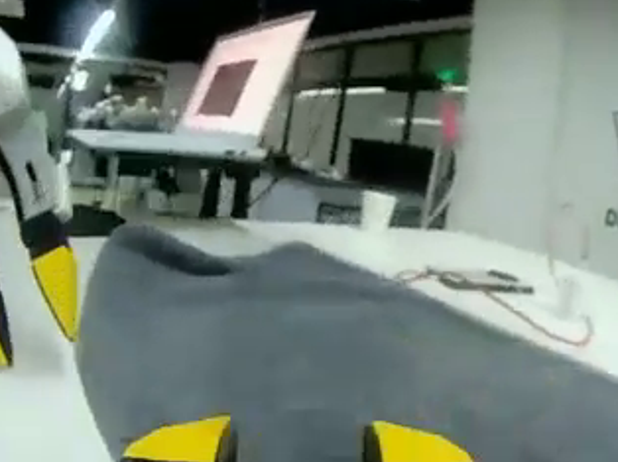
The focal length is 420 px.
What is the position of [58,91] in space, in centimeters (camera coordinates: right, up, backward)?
(-342.2, 194.3, -474.9)

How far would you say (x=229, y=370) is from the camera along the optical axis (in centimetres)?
23.0

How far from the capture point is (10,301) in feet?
0.816

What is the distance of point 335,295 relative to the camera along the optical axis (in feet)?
1.298

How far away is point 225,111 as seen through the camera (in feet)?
2.274

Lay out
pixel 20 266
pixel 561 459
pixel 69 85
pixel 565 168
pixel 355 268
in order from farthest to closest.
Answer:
1. pixel 69 85
2. pixel 565 168
3. pixel 355 268
4. pixel 20 266
5. pixel 561 459

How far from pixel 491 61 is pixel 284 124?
3.394 metres

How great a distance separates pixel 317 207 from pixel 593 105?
194.0 centimetres

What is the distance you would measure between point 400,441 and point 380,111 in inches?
173.89

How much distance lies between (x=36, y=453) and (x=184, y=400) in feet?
0.266

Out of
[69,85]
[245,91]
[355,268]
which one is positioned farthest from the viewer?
[69,85]

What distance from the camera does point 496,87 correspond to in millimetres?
2526

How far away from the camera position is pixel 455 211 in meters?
2.795

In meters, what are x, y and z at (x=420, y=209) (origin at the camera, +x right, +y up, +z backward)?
(0.810, 0.157, -2.964)

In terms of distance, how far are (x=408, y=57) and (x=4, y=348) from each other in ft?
14.264

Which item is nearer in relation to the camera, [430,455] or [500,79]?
[430,455]

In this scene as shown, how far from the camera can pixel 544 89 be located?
2263mm

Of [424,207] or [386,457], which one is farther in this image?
[424,207]

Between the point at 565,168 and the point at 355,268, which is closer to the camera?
the point at 355,268

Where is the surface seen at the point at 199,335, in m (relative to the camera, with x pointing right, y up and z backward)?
(-0.072, -0.070, -0.266)

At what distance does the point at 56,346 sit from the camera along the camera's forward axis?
8.36 inches

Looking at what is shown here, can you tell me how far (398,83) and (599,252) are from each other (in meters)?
2.663

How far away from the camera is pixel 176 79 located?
5.398 metres
